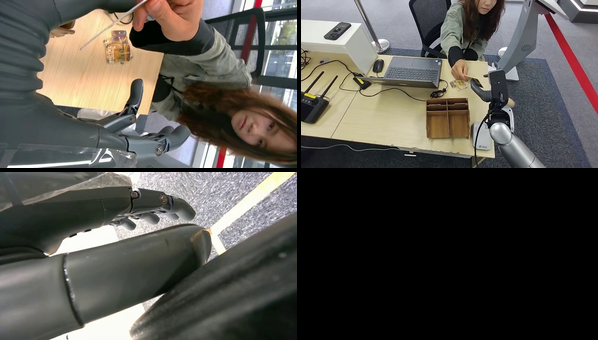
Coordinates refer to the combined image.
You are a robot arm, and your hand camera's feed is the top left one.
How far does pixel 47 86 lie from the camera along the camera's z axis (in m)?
0.327

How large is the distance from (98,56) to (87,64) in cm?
3.7

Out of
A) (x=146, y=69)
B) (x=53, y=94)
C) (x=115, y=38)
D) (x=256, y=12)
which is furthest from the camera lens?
(x=256, y=12)

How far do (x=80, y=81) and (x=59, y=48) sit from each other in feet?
0.291

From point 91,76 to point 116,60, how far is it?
0.295 feet

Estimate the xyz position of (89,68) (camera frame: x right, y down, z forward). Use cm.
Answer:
(-15.4, -4.5, 39.1)

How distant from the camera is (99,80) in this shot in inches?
16.42

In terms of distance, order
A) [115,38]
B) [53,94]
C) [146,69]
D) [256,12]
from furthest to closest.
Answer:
[256,12], [146,69], [115,38], [53,94]

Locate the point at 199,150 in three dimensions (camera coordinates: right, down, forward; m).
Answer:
(0.965, 1.240, 2.858)

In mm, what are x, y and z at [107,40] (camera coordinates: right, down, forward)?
(-112, -127, 418)

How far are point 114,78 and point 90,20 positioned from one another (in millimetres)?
167

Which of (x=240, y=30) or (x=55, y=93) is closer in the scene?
(x=55, y=93)

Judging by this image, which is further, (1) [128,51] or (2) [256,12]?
(2) [256,12]

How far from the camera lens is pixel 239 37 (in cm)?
83.1

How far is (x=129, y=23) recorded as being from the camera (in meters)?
0.462

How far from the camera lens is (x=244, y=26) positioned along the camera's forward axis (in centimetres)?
78.2

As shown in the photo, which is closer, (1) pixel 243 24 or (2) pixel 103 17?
(2) pixel 103 17

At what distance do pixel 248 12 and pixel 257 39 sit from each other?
16.4 centimetres

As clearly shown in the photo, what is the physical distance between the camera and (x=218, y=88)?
0.571 meters

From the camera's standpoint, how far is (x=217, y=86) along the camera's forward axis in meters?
0.573

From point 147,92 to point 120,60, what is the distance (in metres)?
0.175

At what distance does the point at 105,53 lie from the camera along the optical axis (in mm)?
419

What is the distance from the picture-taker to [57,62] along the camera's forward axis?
0.334m
